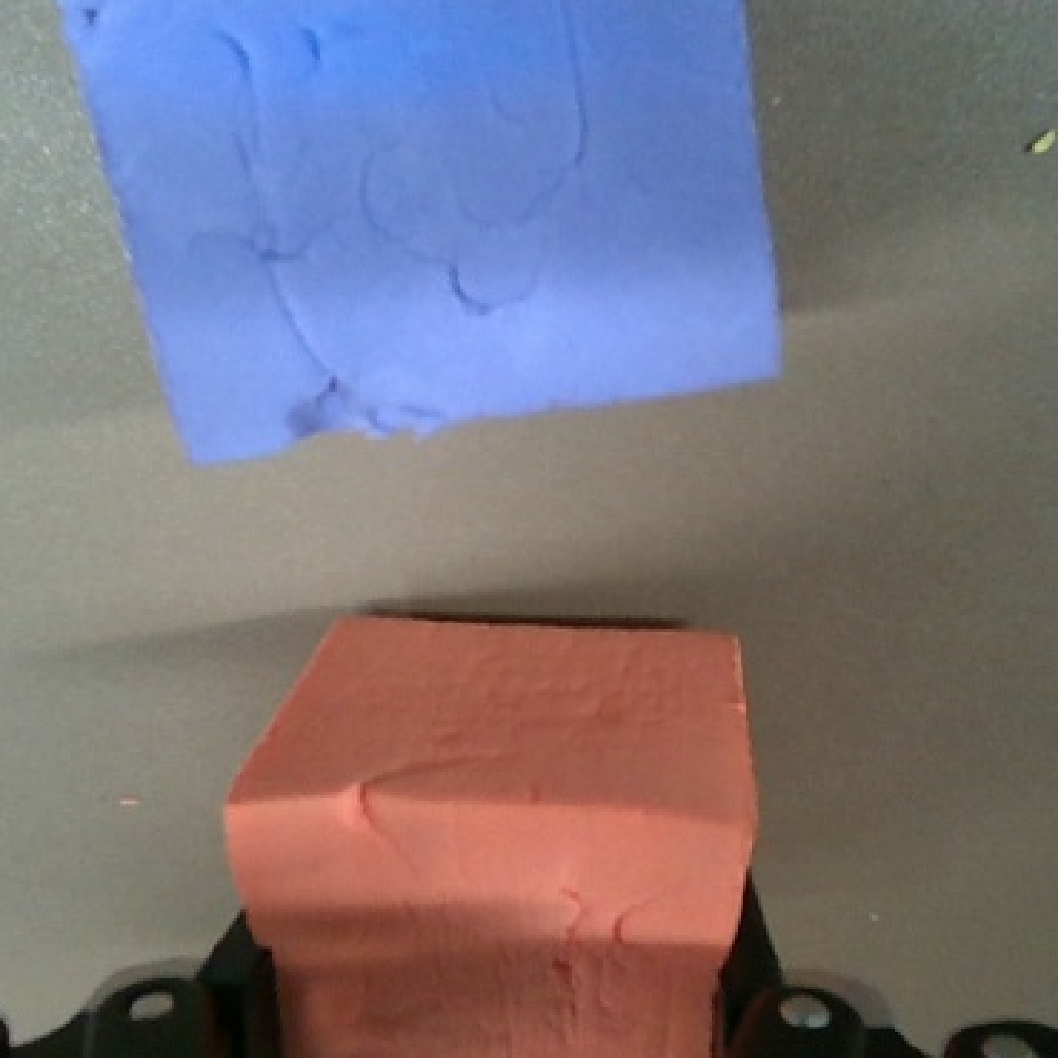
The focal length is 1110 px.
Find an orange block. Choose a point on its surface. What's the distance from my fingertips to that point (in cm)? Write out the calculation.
Where the fingertips would meet: pixel (511, 951), depth: about 16.4 cm
Orange block: pixel (493, 822), depth: about 12.3 cm
Ahead = object depth - fingertip depth = 12.3 - 16.4 = -4.1 cm
Right of the fingertips: about 0.1 cm
Down from the fingertips: about -3.0 cm
Straight-line distance = sqrt(ahead^2 + right^2 + down^2) = sqrt((-4.1)^2 + 0.1^2 + (-3.0)^2) = 5.1 cm
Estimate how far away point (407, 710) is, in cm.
14.3
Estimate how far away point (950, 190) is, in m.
0.16
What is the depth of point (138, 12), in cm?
9.7
